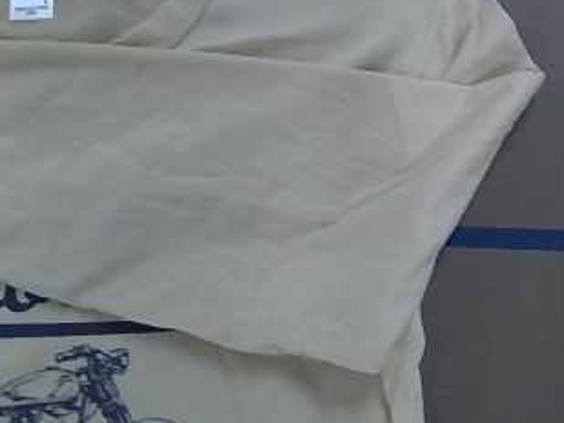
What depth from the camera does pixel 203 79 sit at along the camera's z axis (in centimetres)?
40.7

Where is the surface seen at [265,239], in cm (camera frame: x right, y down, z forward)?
(-0.7, 1.3, 38.9)

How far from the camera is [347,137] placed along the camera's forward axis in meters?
0.393

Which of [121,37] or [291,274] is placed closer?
[291,274]

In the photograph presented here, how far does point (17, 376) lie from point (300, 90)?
184 millimetres

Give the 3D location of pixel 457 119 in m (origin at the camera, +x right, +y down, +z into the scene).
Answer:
(0.080, -0.043, 0.384)

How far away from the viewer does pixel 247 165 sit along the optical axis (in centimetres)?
39.6

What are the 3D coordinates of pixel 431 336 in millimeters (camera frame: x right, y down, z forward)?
(68, 57, 380)

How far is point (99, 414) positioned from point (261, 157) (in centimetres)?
13.8

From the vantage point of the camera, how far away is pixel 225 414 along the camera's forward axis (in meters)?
0.386

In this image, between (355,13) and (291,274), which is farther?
(355,13)

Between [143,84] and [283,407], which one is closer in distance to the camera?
[283,407]

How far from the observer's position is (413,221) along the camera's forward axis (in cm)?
37.0

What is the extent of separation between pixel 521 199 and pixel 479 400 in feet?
0.311

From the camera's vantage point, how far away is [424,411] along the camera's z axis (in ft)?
1.231

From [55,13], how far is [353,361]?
0.221m

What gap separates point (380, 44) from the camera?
0.402 meters

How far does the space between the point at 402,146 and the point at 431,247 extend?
0.173 ft

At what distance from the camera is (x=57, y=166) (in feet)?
1.337

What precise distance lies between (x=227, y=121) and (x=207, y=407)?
0.132 metres

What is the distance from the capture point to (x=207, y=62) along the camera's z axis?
16.08 inches
